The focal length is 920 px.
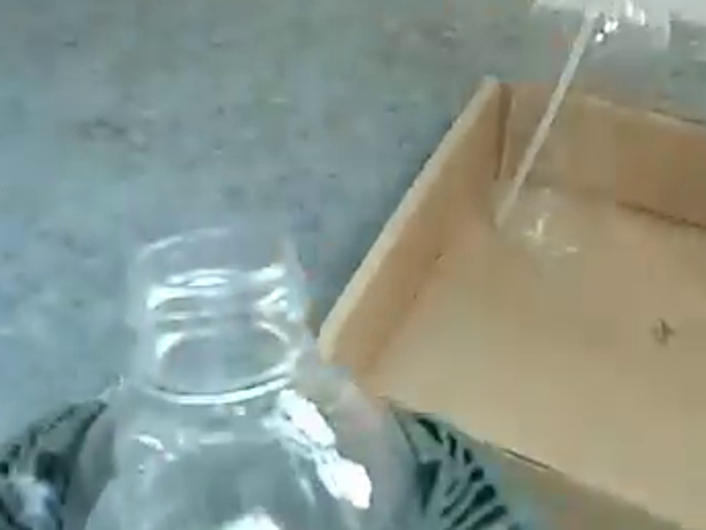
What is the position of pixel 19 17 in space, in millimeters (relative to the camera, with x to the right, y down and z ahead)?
(-164, -122, 443)

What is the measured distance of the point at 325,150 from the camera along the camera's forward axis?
0.370m

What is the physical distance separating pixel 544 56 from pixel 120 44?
0.725 ft

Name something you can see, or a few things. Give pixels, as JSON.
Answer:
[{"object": "open bottle", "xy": [214, 516]}]

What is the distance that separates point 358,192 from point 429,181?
6.4 centimetres

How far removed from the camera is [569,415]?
0.280 m

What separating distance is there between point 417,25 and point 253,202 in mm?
144

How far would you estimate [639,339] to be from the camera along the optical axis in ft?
0.988

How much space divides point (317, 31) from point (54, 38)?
0.125 m

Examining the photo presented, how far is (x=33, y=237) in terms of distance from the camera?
332mm

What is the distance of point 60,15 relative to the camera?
0.444m

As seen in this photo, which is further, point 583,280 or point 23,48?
point 23,48

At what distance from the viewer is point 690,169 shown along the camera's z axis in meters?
0.327

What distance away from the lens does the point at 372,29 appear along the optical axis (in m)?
0.435

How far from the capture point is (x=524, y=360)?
294 mm

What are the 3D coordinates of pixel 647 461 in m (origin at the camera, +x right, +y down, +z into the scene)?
(0.082, 0.055, 0.269)

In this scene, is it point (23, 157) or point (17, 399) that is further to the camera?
point (23, 157)
